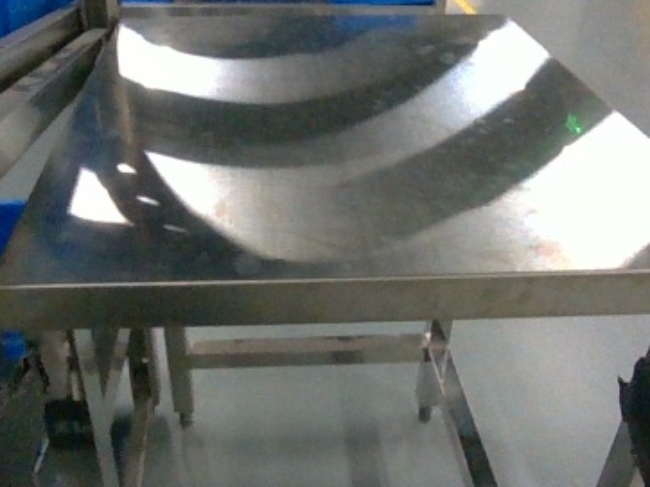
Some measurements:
steel table position in the image:
(377, 155)
distance camera to pixel (478, 290):
19.4 inches
depth reading for pixel (336, 446):
54.5 inches
